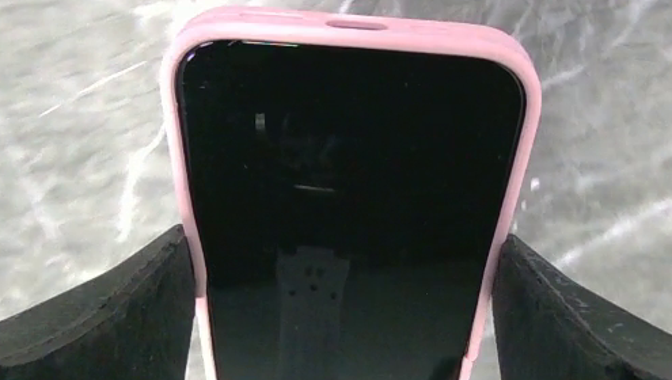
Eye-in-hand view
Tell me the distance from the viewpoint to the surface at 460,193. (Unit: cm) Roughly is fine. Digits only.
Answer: 13
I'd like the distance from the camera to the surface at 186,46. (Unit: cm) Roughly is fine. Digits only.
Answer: 11
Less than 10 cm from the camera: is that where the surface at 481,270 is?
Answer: No.
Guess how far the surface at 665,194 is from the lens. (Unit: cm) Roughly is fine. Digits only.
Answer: 22
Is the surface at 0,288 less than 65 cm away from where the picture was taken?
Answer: Yes.
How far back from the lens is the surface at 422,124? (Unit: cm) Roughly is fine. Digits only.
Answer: 12
